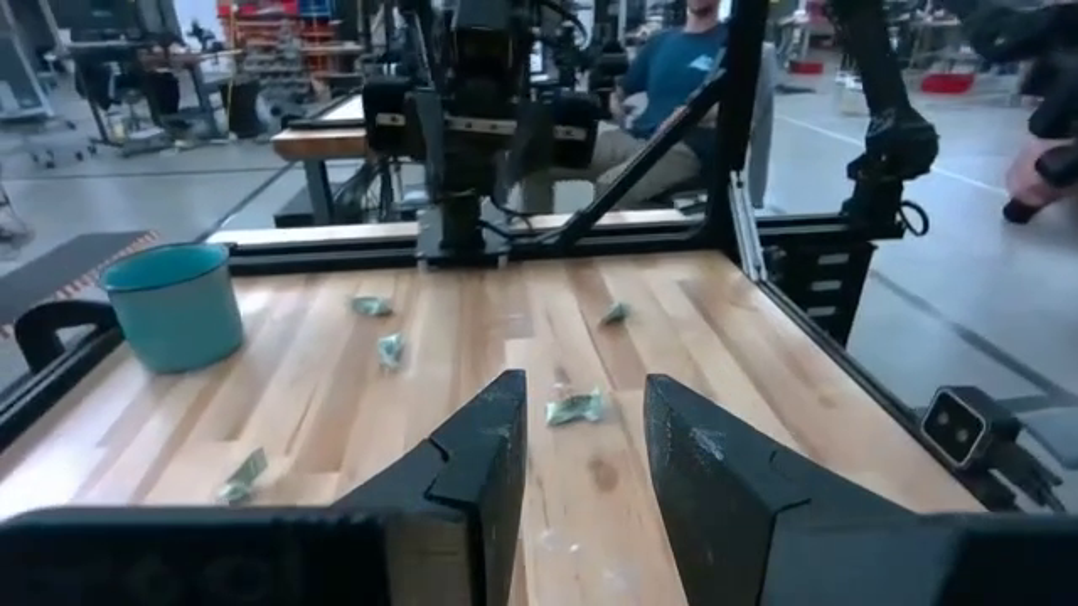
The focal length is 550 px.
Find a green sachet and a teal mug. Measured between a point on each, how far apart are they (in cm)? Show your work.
Green sachet: at (578, 406), depth ≈ 46.8 cm
Teal mug: at (165, 285), depth ≈ 48.7 cm
Offset in the image plane ≈ 38.4 cm
Depth offset = 48.7 - 46.8 = 1.9 cm
Distance = √(offset in the image plane² + depth offset²) = √(38.4² + 1.9²) = 38.4 cm
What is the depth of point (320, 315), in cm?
62.7
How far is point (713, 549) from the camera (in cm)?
7.5
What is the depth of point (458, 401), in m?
0.48
